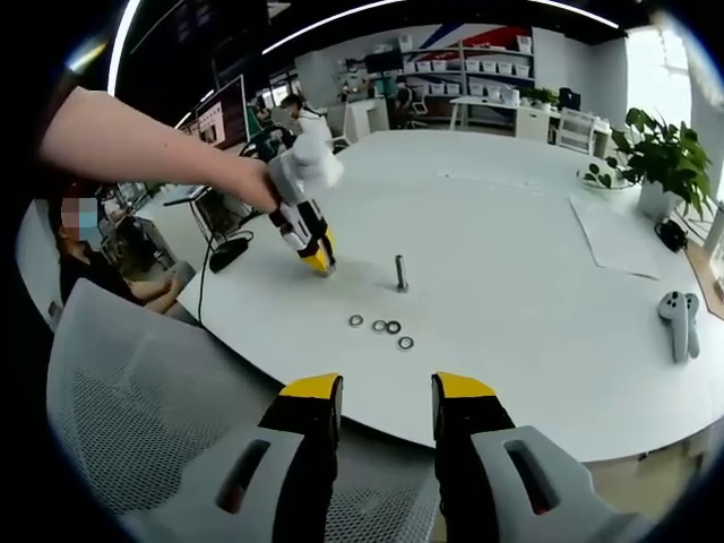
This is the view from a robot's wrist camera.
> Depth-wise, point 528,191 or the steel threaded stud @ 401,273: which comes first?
Going with the steel threaded stud @ 401,273.
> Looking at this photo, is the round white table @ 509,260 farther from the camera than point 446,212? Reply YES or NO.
NO
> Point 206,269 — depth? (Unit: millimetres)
Roughly 485 millimetres from the viewpoint.
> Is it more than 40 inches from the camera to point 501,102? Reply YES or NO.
YES
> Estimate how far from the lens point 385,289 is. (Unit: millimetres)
Approximately 348 millimetres.
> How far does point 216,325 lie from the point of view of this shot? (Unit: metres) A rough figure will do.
Point 216,325 sits about 0.35 metres away.
